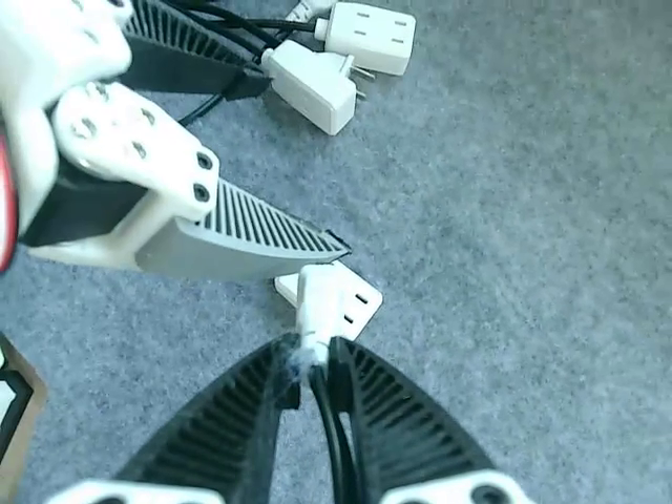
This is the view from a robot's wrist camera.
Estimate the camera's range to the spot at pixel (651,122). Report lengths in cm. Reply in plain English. Seen from the camera, the spot at pixel (651,122) lies at a depth of 29.3cm.
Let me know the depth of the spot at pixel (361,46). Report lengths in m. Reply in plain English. Along the camera's viewing axis, the spot at pixel (361,46) is 0.260m out.
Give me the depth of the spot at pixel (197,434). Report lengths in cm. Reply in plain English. The spot at pixel (197,434) sits 8.8cm from the camera.
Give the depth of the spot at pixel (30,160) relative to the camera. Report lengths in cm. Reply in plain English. The depth of the spot at pixel (30,160) is 9.6cm.
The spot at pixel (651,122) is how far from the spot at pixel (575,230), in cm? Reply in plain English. The estimated distance from the spot at pixel (651,122) to the spot at pixel (575,230) is 9.1cm.
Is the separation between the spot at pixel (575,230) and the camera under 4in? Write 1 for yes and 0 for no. 0
